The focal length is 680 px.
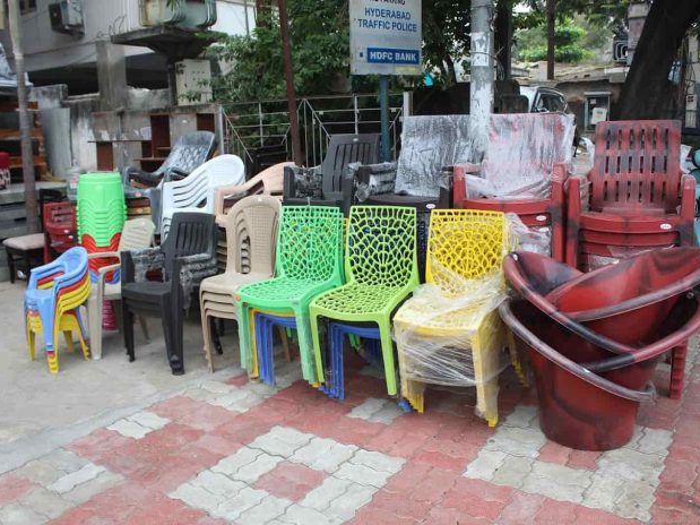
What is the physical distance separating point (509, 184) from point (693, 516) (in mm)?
2687

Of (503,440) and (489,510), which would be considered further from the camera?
(503,440)

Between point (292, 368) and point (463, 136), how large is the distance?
7.48 feet

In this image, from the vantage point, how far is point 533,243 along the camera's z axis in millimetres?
4253

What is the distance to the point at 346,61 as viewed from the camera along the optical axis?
854 centimetres

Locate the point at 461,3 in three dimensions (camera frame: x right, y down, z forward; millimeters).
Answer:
(1479, -3412, 8958)

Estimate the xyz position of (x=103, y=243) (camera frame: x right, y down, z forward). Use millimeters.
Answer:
(-2087, -158, 5766)

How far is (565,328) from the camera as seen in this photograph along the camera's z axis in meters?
3.15

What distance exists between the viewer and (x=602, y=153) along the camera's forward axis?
15.3 feet

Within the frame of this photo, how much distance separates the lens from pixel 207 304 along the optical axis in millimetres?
4511

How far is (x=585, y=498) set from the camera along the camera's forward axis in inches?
115

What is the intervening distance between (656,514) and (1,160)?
7487 millimetres

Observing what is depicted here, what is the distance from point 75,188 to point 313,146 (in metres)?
2.74

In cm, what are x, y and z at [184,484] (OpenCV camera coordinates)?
(-77, 104, 319)

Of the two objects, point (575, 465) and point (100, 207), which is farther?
point (100, 207)

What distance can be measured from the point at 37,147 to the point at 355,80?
185 inches

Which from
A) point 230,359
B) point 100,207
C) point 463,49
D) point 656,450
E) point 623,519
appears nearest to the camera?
point 623,519

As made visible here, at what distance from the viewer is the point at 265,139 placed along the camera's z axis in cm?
863

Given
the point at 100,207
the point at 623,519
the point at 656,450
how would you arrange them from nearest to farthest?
the point at 623,519
the point at 656,450
the point at 100,207

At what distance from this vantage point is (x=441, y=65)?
368 inches

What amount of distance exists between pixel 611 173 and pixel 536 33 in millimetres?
39862

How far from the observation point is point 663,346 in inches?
115
